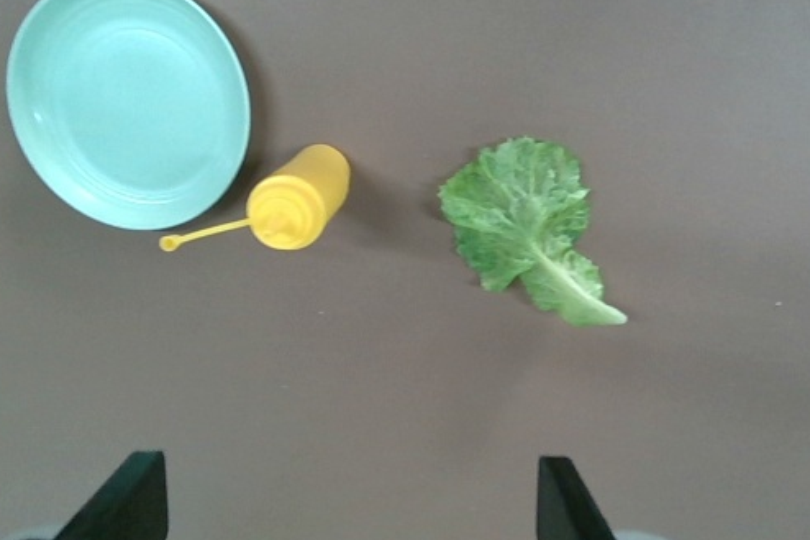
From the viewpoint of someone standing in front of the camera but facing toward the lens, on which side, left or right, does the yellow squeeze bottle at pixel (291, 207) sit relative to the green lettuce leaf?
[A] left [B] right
[B]
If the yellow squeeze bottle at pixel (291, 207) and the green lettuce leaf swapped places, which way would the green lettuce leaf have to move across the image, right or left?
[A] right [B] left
[B]
